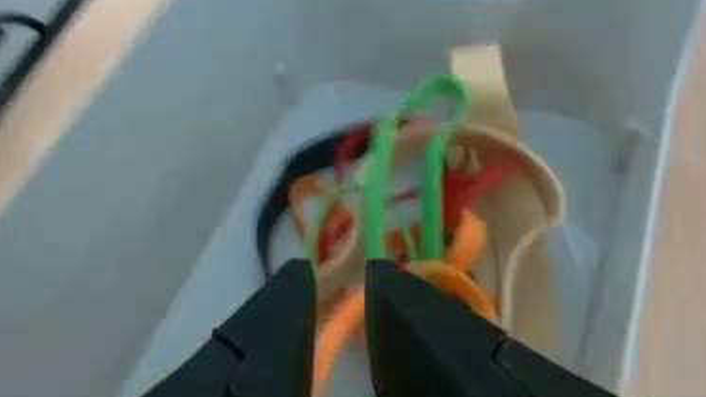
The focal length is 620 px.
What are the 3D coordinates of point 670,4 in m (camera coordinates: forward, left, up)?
(0.169, -0.081, 0.050)

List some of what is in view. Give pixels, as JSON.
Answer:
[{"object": "rubber bands", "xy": [416, 220]}]

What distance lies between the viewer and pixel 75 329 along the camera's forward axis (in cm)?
16.8

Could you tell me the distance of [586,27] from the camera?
0.196 meters

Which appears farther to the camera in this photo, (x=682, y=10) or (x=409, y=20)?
(x=409, y=20)

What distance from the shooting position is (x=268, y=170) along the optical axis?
9.29 inches

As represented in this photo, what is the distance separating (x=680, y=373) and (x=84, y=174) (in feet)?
0.554

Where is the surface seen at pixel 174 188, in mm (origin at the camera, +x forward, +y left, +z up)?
(199, 59, 3)

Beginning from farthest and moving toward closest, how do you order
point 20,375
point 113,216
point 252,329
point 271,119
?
point 271,119
point 113,216
point 20,375
point 252,329

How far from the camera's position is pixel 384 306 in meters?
0.092

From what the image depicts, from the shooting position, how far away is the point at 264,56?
227 mm

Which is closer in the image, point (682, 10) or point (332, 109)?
point (682, 10)

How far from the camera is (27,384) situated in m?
0.154

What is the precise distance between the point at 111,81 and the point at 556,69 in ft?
0.462

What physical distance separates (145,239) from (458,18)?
0.126m

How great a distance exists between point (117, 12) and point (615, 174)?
0.260 meters

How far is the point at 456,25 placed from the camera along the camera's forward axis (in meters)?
0.213

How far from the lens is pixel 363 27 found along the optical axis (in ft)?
0.746
